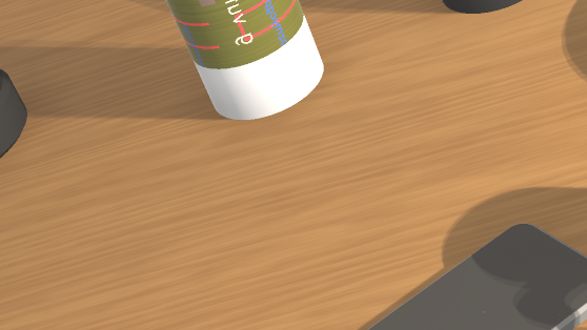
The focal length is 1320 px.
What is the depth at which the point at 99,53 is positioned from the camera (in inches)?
38.13

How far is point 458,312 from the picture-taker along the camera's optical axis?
61.8 cm

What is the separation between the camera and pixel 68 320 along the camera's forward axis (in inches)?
28.57

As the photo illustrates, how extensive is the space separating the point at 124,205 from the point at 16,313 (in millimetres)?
97

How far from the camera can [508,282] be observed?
623 millimetres

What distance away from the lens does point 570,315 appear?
59.4cm

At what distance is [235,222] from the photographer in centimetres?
74.6

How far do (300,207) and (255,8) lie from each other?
5.05 inches

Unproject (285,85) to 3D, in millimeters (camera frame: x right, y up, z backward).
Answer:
(-5, 49, -815)

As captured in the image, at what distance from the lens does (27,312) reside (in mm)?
744

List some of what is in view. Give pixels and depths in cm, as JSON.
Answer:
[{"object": "phone", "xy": [469, 326], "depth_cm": 60.9}]

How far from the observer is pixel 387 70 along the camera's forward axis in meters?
0.818

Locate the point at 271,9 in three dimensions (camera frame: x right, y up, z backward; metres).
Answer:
(-0.013, 0.093, -0.790)
